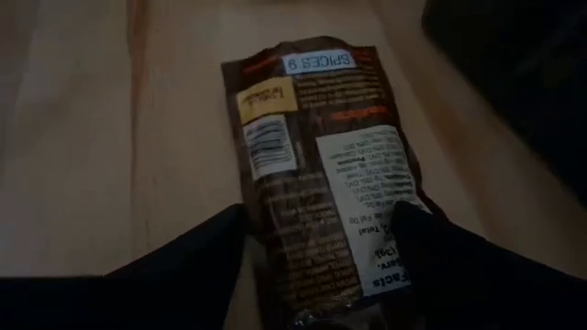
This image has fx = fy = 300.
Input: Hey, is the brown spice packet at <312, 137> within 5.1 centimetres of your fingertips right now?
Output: yes
